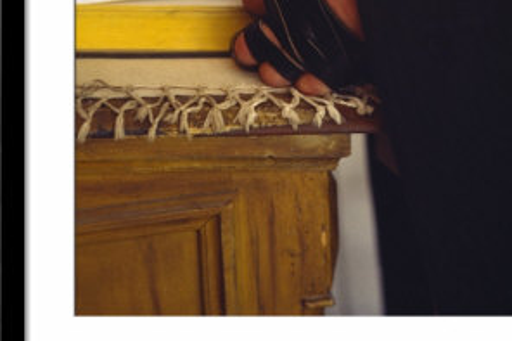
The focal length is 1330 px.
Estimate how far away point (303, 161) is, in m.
1.233
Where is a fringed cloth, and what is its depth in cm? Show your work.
Position in the image: (204, 111)
Endpoints: (76, 111), (374, 108)
Size in pixels = sqrt((374 - 76)^2 + (111 - 108)^2) = 298 px
Physical size ≈ 26.8 cm
Distance from the camera = focal length * physical size / size in pixels = 1330 * 26.8 / 298 = 119.6 cm
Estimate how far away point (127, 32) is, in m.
1.238
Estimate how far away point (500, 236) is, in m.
1.240
